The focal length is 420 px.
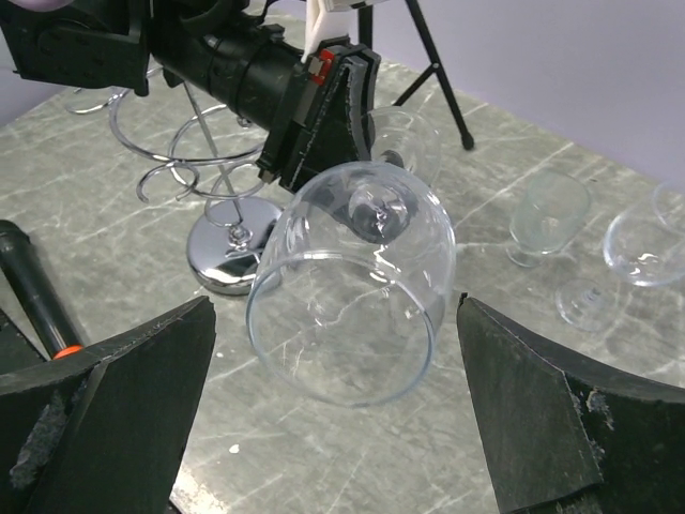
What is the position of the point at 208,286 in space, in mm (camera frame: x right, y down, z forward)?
(-184, 41, 543)

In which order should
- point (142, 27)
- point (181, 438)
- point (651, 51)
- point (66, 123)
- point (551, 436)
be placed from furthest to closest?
point (66, 123) > point (651, 51) > point (142, 27) > point (181, 438) > point (551, 436)

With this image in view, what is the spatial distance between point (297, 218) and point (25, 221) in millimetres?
633

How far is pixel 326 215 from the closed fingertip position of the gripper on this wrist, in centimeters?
3.7

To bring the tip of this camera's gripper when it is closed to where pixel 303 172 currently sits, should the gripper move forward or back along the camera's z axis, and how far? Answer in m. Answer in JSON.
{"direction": "forward", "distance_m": 0.141}

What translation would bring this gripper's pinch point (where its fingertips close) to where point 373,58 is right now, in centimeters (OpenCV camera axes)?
(2.0, -14.8, 12.7)

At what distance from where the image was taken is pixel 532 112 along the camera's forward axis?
66.3 centimetres

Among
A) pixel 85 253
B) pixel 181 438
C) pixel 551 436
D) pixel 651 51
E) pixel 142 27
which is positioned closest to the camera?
pixel 551 436

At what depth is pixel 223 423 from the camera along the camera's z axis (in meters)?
0.458

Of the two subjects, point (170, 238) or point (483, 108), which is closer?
point (170, 238)

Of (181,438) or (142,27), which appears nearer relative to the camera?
(181,438)

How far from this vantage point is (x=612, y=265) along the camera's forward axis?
1.358 feet

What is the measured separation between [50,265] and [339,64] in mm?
529

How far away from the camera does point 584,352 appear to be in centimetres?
48.5

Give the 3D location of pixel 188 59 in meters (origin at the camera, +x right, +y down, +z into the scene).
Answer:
(-0.107, -0.130, 0.278)

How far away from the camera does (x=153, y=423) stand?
10.4 cm

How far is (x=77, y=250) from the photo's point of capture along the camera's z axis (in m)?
0.578

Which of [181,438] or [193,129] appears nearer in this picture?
[181,438]

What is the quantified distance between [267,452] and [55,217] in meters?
0.462

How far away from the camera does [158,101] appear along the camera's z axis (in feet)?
2.387

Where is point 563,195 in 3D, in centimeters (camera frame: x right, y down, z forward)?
(28.8, -8.0, 56.6)

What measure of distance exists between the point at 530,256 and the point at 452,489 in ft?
0.983

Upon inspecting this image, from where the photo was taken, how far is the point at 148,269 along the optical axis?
1.833 feet

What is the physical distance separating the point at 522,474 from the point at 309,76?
23.0cm

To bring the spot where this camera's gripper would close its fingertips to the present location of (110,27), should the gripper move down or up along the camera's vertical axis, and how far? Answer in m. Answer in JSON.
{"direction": "up", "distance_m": 0.156}

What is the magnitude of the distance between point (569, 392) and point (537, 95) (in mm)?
672

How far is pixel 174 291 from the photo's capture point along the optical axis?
54.0 cm
